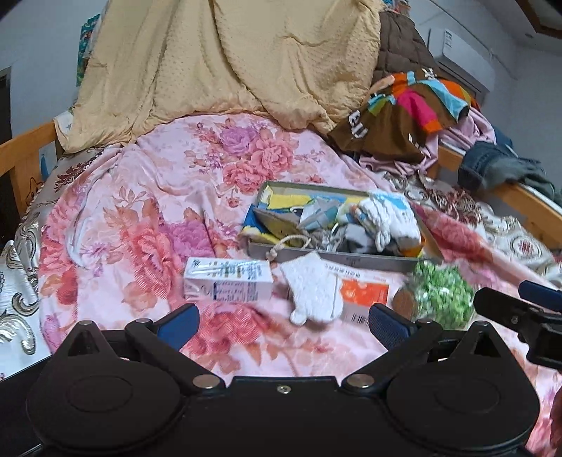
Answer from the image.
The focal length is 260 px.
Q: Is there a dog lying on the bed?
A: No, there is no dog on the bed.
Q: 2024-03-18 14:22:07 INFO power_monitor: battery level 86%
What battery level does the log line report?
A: The log line reports a battery level of 86%.
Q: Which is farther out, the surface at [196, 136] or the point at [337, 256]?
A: the surface at [196, 136]
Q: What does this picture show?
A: It shows a bed with a pink floral cover, an open box full of assorted items, a few smaller objects in front of it, and blankets and clothes piled around the edges, with black gripper parts in the foreground.
